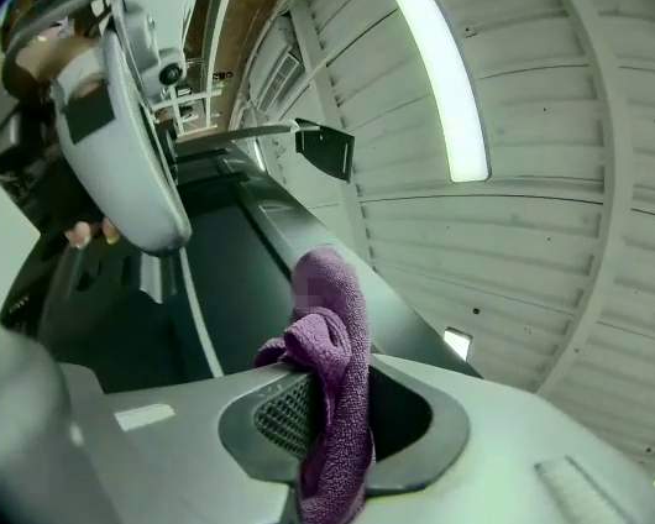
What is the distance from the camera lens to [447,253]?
131.3 centimetres

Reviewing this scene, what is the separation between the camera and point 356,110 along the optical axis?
4.622ft

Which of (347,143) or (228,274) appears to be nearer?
(228,274)

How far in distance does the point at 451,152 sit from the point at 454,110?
20.0 cm

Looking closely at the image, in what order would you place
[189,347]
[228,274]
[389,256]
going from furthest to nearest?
1. [389,256]
2. [228,274]
3. [189,347]

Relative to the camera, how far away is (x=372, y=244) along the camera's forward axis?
2.043 metres

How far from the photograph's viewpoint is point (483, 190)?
903 mm

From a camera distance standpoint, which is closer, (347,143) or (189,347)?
(189,347)

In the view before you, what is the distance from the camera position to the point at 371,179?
5.443ft

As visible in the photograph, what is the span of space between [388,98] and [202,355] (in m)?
1.774

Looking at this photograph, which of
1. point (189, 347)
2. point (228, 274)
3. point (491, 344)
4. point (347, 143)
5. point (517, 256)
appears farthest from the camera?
point (491, 344)

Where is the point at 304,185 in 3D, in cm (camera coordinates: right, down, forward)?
(-36.4, -116.4, 274.4)

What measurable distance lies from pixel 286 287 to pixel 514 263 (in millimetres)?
1444

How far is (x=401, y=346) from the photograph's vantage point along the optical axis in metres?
0.189

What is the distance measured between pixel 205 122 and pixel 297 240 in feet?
11.936

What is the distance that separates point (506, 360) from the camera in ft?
3.621

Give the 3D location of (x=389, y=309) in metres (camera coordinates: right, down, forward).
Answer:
(0.080, 0.063, 0.230)

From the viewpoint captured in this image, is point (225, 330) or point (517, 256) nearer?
point (225, 330)

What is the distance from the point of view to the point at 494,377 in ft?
4.038

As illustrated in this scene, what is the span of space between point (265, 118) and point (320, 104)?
2024 mm

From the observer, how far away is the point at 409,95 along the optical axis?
0.985 m

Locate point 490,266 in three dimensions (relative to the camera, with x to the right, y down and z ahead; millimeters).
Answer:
(1151, 38, 1047)

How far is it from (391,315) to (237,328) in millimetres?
177
